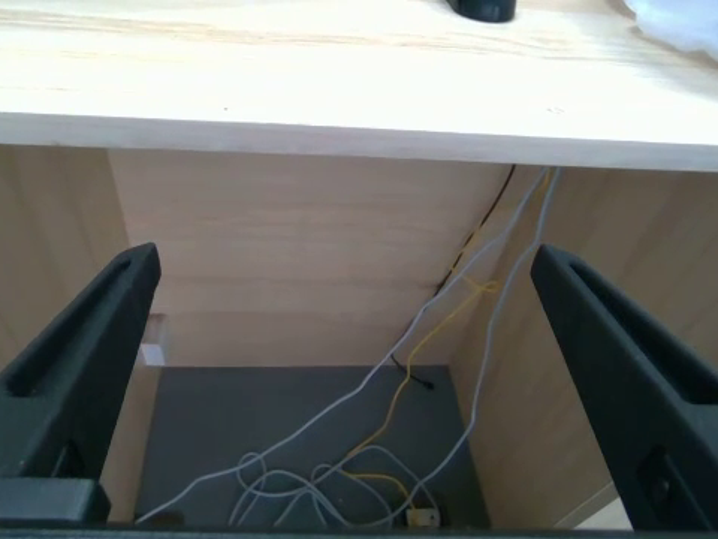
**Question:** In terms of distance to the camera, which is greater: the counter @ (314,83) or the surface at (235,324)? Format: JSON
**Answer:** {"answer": "surface at (235,324)"}

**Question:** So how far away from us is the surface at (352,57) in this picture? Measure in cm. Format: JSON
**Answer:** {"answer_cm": 31.1}

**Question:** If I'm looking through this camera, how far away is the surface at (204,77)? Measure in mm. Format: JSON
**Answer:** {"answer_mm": 265}

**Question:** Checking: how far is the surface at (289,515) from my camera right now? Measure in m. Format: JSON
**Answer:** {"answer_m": 0.949}

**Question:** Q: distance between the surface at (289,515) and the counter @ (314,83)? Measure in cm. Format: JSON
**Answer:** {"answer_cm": 89.9}

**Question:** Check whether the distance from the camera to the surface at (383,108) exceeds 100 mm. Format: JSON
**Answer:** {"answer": true}

